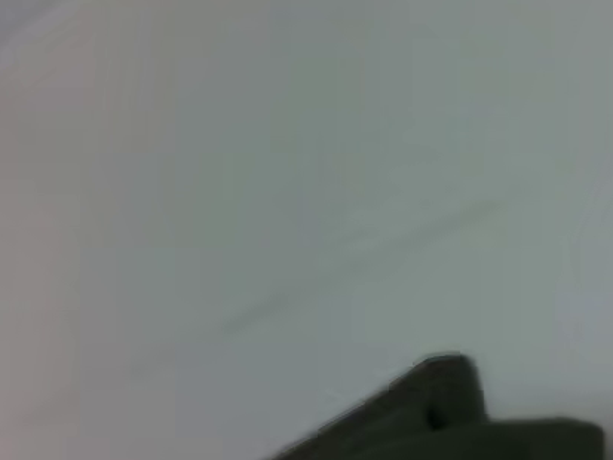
- If I'm looking through this camera, how far away is point (168, 456)? Measure in cm.
= 41.0
- If I'm looking through this camera, how far away is point (278, 135)? Measure in cm.
= 51.0
- If I'm looking through this camera, how far away is point (122, 117)? Measure in cm.
= 69.7
- If I'm looking through this camera, how far away is point (440, 405)? Measure in cm.
= 29.7
- If I'm looking through this camera, how far away is point (247, 232)? Measure in cm.
= 47.4
